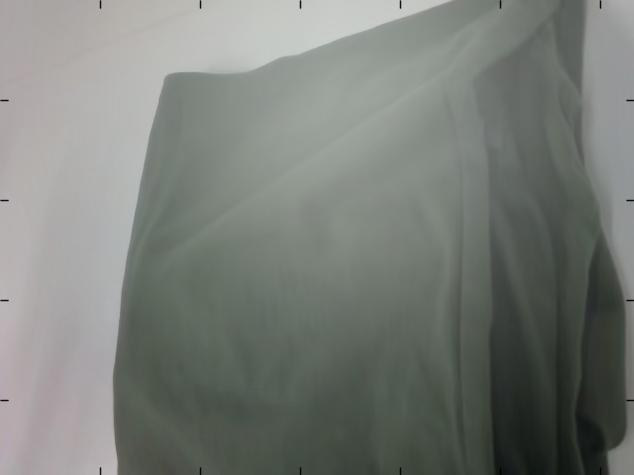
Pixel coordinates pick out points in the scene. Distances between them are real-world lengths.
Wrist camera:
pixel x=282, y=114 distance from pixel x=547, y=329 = 18 centimetres
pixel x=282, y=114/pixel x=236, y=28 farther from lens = pixel x=236, y=28
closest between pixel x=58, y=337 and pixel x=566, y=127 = pixel x=566, y=127
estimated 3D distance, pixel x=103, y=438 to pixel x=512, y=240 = 28 centimetres
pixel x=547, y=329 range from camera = 20 centimetres
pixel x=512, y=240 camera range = 22 centimetres
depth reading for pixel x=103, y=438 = 37 centimetres
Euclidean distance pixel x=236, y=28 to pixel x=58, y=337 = 24 centimetres
